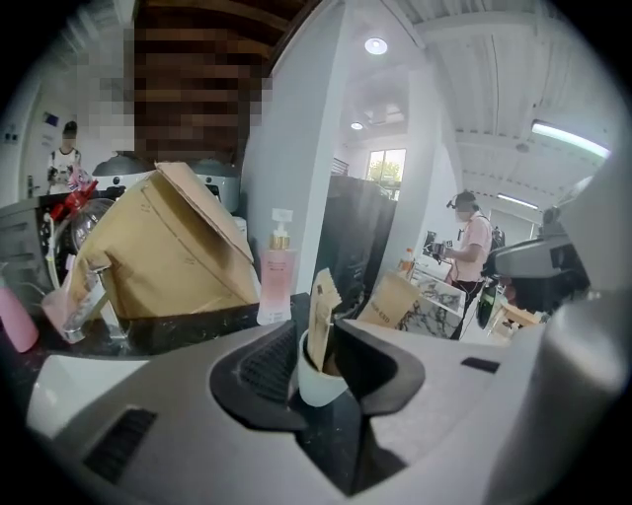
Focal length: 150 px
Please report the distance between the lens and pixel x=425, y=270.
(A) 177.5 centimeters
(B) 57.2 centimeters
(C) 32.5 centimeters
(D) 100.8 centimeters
D

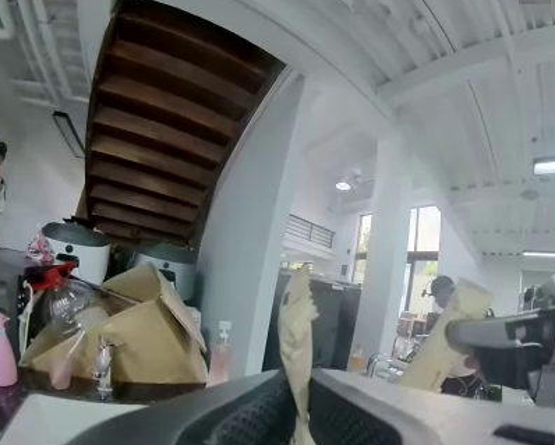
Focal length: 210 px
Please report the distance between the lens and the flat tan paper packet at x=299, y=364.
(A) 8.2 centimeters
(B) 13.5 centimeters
A

